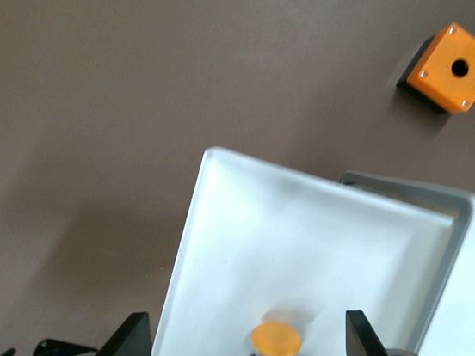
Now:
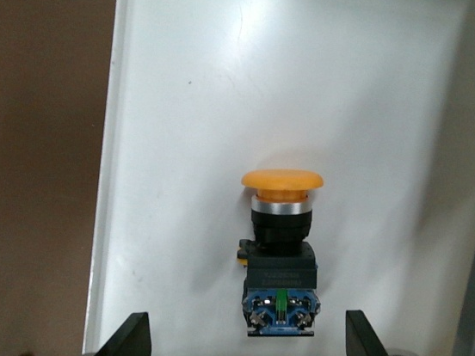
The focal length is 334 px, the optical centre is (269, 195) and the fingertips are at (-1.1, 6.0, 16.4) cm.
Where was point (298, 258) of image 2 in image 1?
out of view
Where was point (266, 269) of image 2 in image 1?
out of view
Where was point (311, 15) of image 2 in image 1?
[307, 232]
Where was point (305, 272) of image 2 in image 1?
out of view
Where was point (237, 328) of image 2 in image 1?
out of view
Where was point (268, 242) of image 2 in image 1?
out of view
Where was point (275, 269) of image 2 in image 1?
out of view
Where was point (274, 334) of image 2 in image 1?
out of view
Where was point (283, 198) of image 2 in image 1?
out of view
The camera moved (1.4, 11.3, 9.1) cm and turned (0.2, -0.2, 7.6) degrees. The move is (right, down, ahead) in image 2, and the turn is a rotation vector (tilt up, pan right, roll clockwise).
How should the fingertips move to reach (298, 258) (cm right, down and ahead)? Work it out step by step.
In image 1: out of view, so can't triangulate
Depth by eye: about 15.0 cm
Right of the camera = (x - centre x) * depth / focal length = (298 - 269) * 15.0 / 334 = 1.3 cm
Down from the camera = (y - centre y) * depth / focal length = (258 - 195) * 15.0 / 334 = 2.8 cm
Offset = (right, down, depth) - fingertips = (1.3, 2.8, 15.0) - (-1.1, 6.0, 16.4) = (2.4, -3.2, -1.4) cm
If I closed now, would that point be between the fingertips? no
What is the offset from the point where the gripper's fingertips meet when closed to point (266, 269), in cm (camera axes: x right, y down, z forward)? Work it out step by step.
In image 1: out of view, so can't triangulate
Depth by eye: about 15.0 cm
Right of the camera = (x - centre x) * depth / focal length = (266 - 269) * 15.0 / 334 = -0.1 cm
Down from the camera = (y - centre y) * depth / focal length = (269 - 195) * 15.0 / 334 = 3.3 cm
Offset = (right, down, depth) - fingertips = (-0.1, 3.3, 15.0) - (-1.1, 6.0, 16.4) = (1.0, -2.7, -1.4) cm
If I closed now, would that point be between the fingertips? no
